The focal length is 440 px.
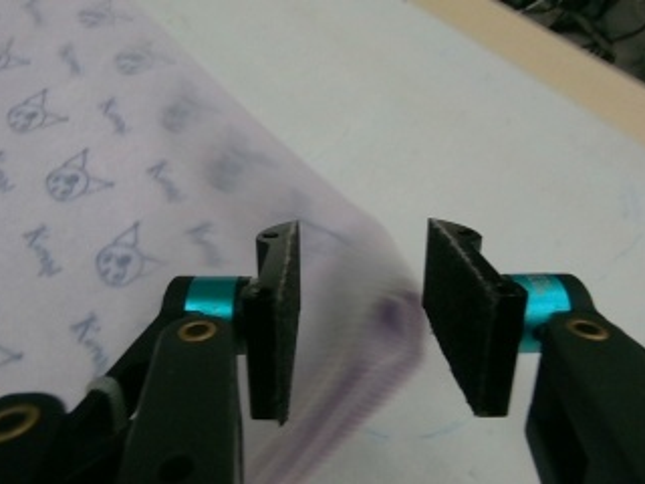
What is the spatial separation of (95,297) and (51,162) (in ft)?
0.251

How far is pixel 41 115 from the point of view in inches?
8.39

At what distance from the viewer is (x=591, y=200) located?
208 millimetres

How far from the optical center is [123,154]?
200 mm

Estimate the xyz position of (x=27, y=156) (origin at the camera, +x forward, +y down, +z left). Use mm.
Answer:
(200, -40, 137)

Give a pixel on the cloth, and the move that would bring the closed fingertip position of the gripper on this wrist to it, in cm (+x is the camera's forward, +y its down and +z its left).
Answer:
(43, 190), offset (7.8, -2.9, 13.0)

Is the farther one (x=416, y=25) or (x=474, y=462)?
(x=416, y=25)

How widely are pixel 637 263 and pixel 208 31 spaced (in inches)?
10.43

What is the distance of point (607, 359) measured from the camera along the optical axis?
6.2cm

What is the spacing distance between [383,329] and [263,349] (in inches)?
3.98

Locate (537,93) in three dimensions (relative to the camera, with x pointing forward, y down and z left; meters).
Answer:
(0.246, -0.083, -0.121)

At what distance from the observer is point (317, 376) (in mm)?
163

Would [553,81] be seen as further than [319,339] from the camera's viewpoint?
Yes

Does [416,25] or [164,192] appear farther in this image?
[416,25]

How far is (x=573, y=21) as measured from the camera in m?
1.327

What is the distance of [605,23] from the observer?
1334 millimetres

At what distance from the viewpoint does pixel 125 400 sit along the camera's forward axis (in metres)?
0.067

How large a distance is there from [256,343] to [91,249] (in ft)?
0.422
